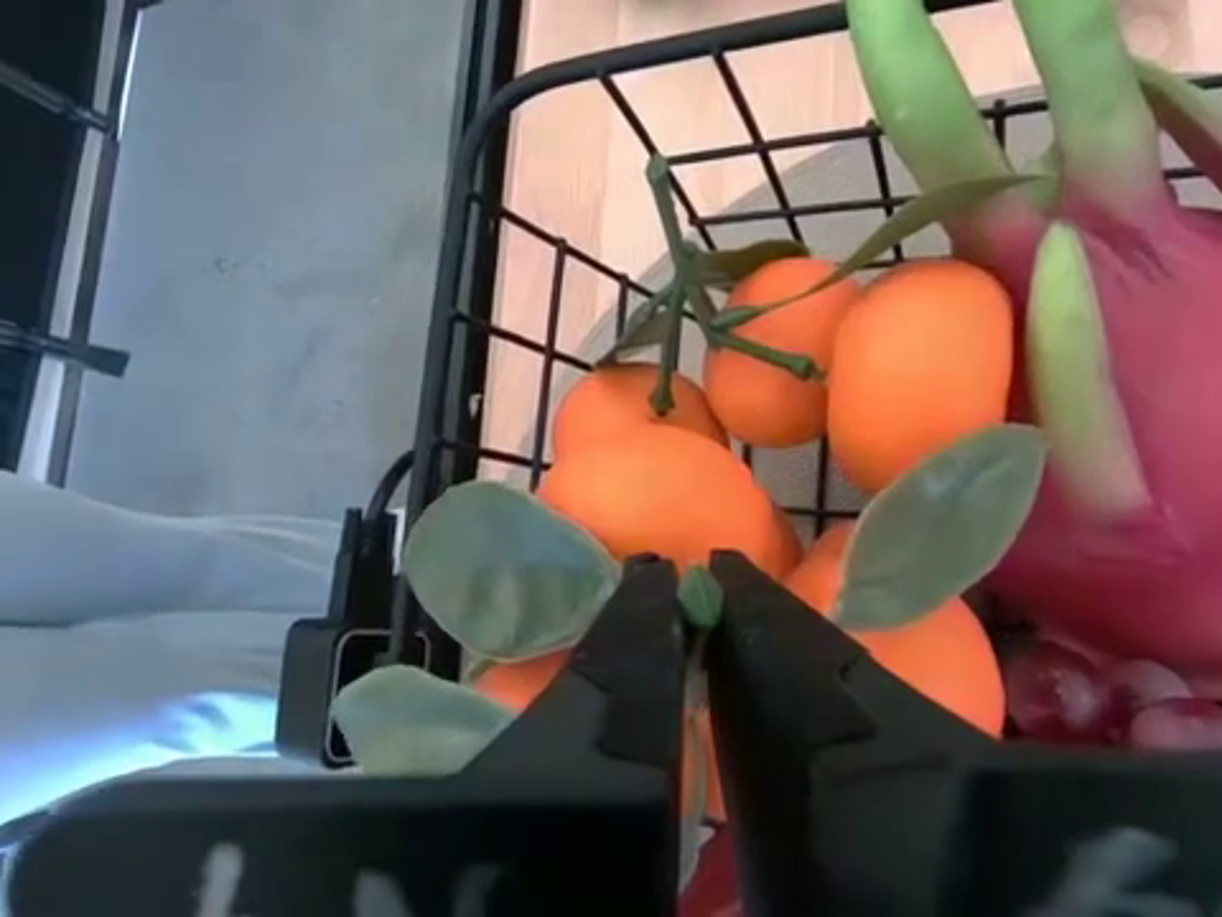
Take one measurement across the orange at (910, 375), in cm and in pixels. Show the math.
Real size ~ 3.0 cm
Edges: (828, 375), (1009, 375)
Size in pixels = 1009 - 828 = 181 px
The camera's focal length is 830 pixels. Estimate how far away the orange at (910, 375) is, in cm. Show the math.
Depth = focal length * real size / size in pixels = 830 * 3.0 / 181 = 13.8 cm
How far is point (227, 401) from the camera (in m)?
1.592
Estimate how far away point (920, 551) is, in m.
0.116
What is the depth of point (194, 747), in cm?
77.5
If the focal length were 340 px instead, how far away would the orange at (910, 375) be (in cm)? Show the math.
Depth = focal length * real size / size in pixels = 340 * 3.0 / 181 = 5.6 cm
